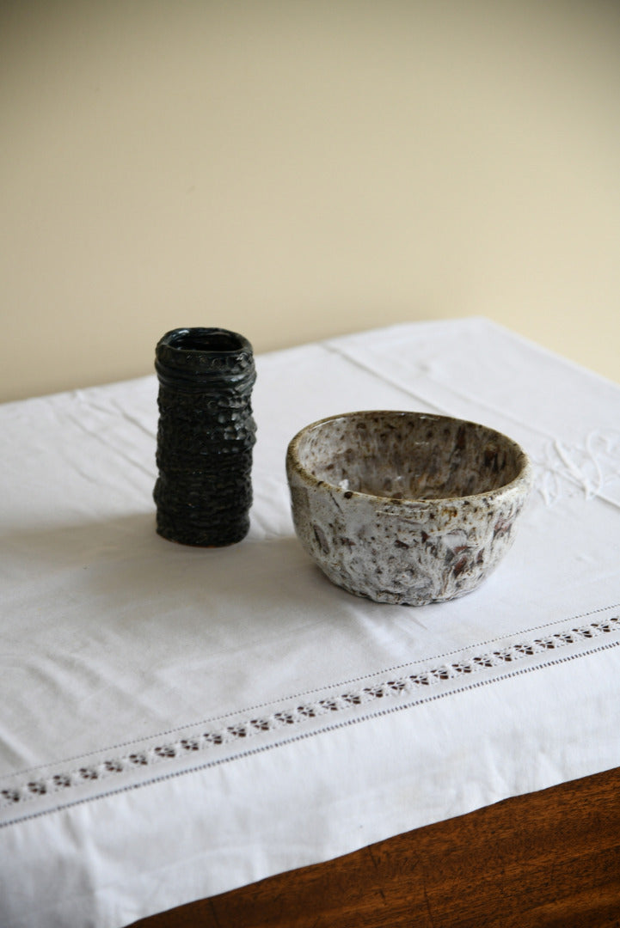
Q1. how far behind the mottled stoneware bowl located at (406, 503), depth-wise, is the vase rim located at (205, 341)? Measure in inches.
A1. 5 inches

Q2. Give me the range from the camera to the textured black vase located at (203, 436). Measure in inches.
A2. 36 inches

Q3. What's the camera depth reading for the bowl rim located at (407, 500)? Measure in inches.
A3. 32 inches

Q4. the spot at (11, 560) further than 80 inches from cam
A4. no

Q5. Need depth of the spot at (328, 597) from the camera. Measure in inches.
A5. 35 inches

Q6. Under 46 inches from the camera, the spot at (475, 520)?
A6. yes

